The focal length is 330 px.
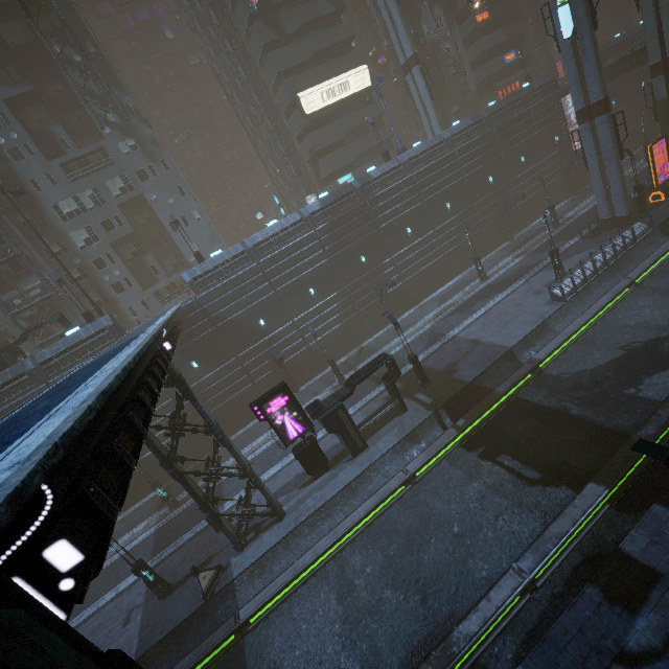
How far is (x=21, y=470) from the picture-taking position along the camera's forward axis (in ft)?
7.59

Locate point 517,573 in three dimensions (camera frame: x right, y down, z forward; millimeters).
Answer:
(6153, 8011, 11219)

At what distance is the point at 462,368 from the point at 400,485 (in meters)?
9.03

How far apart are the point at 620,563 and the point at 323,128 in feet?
150

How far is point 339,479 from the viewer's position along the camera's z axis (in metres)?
18.7

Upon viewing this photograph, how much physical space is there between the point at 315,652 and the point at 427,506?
284 inches

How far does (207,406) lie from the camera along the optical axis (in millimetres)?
28922

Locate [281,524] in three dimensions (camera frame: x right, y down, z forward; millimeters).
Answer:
(-2821, 10138, 17875)

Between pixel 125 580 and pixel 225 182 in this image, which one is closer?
pixel 125 580

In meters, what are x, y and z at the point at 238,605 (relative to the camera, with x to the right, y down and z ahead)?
(-4.53, 12.85, 15.85)

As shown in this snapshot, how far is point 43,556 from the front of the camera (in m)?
3.47

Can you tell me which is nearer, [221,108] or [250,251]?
[250,251]

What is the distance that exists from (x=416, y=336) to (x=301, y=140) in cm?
3109

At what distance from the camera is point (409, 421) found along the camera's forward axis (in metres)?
20.0

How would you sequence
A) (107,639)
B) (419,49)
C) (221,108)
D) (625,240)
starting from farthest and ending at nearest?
(221,108) → (419,49) → (625,240) → (107,639)

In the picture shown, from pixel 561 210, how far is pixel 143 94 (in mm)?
66498

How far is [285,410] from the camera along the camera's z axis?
18469mm

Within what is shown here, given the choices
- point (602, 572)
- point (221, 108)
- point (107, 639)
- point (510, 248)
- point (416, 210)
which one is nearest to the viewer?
point (602, 572)

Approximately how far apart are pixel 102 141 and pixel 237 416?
32.2 metres

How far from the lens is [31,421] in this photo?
4879mm

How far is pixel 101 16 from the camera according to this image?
174 feet

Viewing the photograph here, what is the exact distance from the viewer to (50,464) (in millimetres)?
2410

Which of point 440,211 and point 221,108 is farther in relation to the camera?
point 221,108
